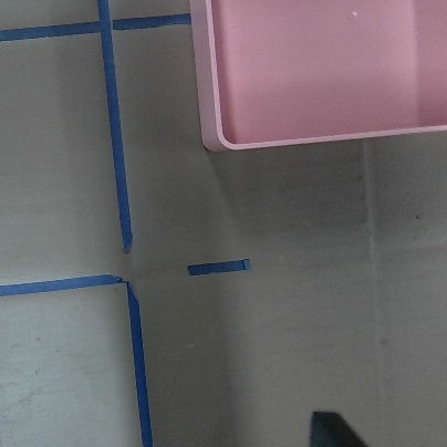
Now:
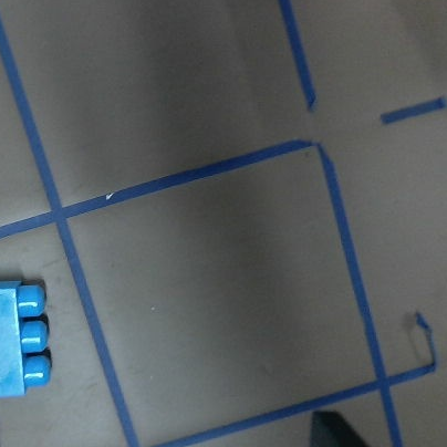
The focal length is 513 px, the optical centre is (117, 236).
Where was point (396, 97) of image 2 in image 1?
[204, 254]
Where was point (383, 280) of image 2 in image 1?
[171, 416]
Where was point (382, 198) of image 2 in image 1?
[180, 341]
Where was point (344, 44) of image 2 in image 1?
[163, 200]
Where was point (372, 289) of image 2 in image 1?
[160, 423]
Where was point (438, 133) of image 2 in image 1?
[238, 292]
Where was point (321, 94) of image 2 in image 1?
[137, 239]
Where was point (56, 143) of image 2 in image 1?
out of view
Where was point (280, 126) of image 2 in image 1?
[96, 261]
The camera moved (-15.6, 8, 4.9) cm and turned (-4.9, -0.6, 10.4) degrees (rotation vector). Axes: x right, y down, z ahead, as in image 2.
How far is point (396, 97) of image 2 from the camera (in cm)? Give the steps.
In image 1: (204, 254)
Lens distortion: small
With the camera's turn undone = (204, 254) rotated by (4.9, 0.6, -10.4) degrees = (208, 194)
Shift in x = 208 − 396 = -188 px
Pixels from centre = 208 − 117 = 91 px
Depth = (focal length × move right − pixels from centre × move ahead) / shift = (513 × (-15.6) − 91 × 4.9) / (-188) = (-8002.8 − 445.9) / (-188) = -8448.7 / (-188) = 44.9 cm
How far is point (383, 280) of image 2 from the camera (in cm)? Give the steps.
In image 1: (171, 416)
Lens distortion: small
With the camera's turn undone = (171, 416) rotated by (4.9, 0.6, -10.4) degrees = (202, 356)
Shift in x = 202 − 383 = -181 px
Pixels from centre = 202 − 117 = 85 px
Depth = (focal length × move right − pixels from centre × move ahead) / shift = (513 × (-15.6) − 85 × 4.9) / (-181) = (-8002.8 − 416.5) / (-181) = -8419.3 / (-181) = 46.5 cm
